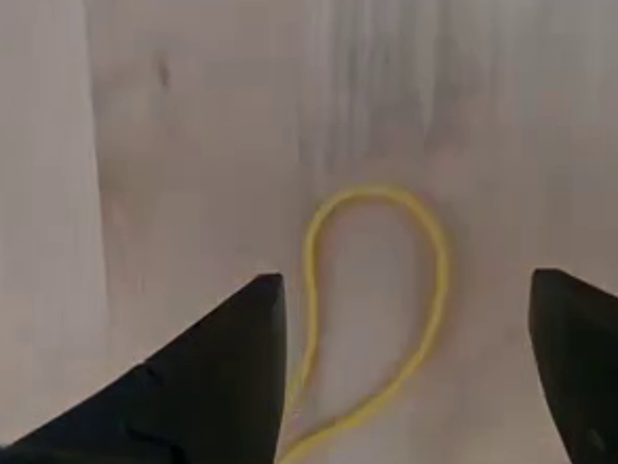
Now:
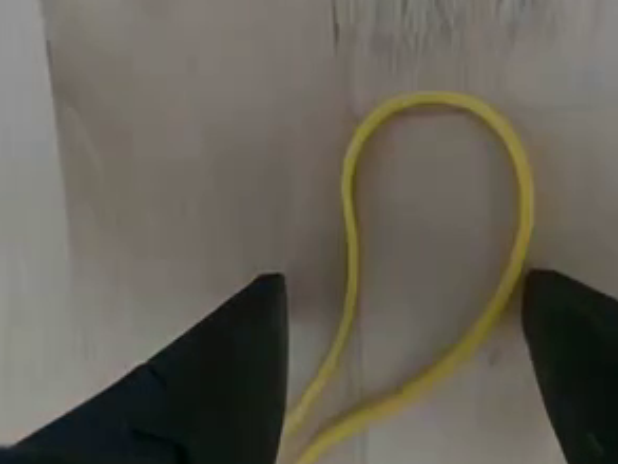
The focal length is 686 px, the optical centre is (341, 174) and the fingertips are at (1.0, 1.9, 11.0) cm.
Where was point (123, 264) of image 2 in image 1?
[148, 311]
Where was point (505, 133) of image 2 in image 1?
[424, 217]
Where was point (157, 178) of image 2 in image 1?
[173, 247]
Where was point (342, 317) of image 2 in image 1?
[305, 356]
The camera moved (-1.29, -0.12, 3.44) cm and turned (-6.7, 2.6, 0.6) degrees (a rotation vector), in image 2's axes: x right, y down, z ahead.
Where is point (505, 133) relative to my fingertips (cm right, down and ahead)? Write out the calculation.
Same point in image 1: (424, 217)
Lens distortion: small
Without the rotation = (424, 217) rotated by (6.7, -2.6, -0.6) degrees = (393, 136)
Shift in x = 393 − 505 = -112 px
Pixels from centre = 393 − 341 = 52 px
Depth = (focal length × move right − pixels from centre × move ahead) ÷ shift = (686 × (-1.29) − 52 × 3.44) ÷ (-112) = (-884.94 − 178.88) ÷ (-112) = -1063.82 ÷ (-112) = 9.5 cm
Right of the camera = (x − centre x) × depth ÷ focal length = (505 − 341) × 9.5 ÷ 686 = 2.3 cm
Down from the camera = (y − centre y) × depth ÷ focal length = (133 − 174) × 9.5 ÷ 686 = -0.6 cm
Offset = (right, down, depth) − fingertips = (2.3, -0.6, 9.5) − (1.0, 1.9, 11.0) = (1.3, -2.5, -1.5) cm
Would closing now pinch that exact spot? no
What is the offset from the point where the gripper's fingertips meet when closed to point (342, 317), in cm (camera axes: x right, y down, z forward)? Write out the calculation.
Same point in image 1: (305, 356)
Lens distortion: small
Without the rotation = (305, 356) rotated by (6.7, -2.6, -0.6) degrees = (276, 273)
Shift in x = 276 − 342 = -66 px
Pixels from centre = 276 − 341 = -65 px
Depth = (focal length × move right − pixels from centre × move ahead) ÷ shift = (686 × (-1.29) − (-65) × 3.44) ÷ (-66) = (-884.94 − (-223.6)) ÷ (-66) = -661.34 ÷ (-66) = 10.0 cm
Right of the camera = (x − centre x) × depth ÷ focal length = (342 − 341) × 10.0 ÷ 686 = 0.0 cm
Down from the camera = (y − centre y) × depth ÷ focal length = (317 − 174) × 10.0 ÷ 686 = 2.1 cm
Offset = (right, down, depth) − fingertips = (0.0, 2.1, 10.0) − (1.0, 1.9, 11.0) = (-1.0, 0.2, -1.0) cm
Would closing now pinch that exact spot? yes
